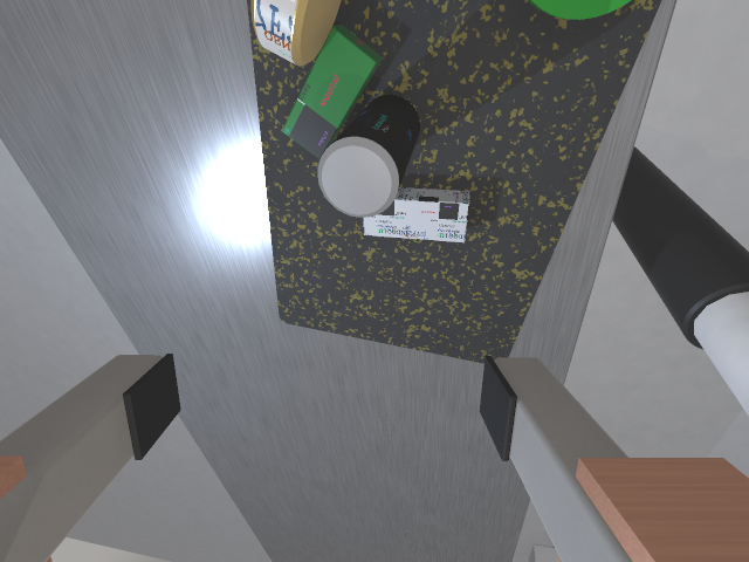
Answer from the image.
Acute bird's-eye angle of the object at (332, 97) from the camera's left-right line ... 56°
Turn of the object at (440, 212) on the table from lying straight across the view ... 2°
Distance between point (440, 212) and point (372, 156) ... 14.1 cm
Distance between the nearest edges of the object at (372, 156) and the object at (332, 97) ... 0.9 cm
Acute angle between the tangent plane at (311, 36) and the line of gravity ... 0°
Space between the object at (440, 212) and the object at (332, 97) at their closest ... 5.1 cm
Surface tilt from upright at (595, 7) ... 90°
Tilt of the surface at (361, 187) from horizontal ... 0°
